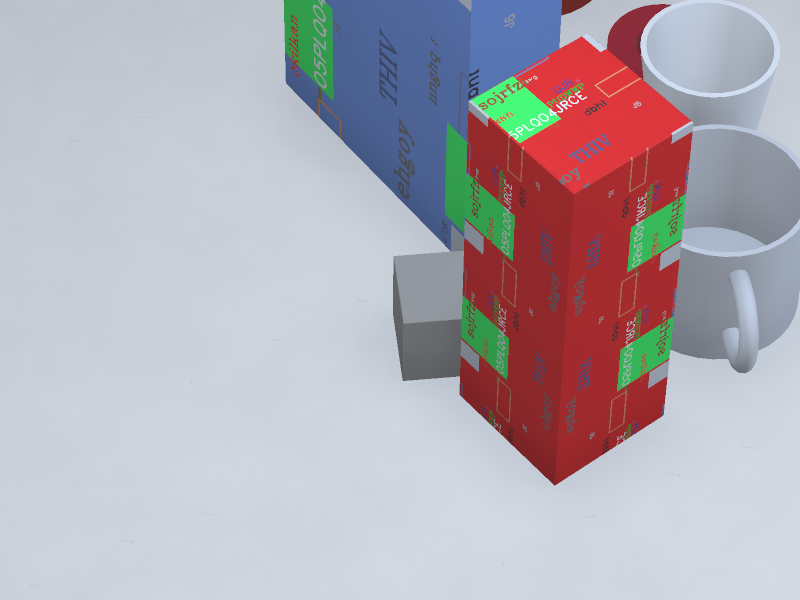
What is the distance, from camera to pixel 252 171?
1.845 meters

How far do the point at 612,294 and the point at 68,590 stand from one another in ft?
0.976

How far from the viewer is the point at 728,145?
1768 mm

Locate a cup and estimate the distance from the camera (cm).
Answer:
(711,61), 183.5 cm

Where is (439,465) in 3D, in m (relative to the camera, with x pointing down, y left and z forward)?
(0.082, -0.020, 1.716)

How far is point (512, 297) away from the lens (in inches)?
64.75

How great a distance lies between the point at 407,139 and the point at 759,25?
0.633 ft

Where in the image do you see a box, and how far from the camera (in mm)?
[571, 255], 1579 mm

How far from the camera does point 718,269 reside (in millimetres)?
1710

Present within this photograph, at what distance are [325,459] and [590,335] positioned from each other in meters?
0.163

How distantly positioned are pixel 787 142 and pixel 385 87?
0.756 feet

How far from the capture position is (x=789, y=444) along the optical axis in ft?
5.663

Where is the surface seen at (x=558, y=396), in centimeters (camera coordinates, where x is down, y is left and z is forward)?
(4.6, -7.6, 165.6)

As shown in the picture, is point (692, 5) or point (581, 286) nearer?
point (581, 286)

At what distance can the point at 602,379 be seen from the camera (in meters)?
1.671

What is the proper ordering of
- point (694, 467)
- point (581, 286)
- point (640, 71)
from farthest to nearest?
point (640, 71) → point (694, 467) → point (581, 286)

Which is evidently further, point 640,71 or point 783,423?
point 640,71

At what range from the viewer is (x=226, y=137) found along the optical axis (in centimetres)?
186.1

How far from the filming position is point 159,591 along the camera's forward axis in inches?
65.52
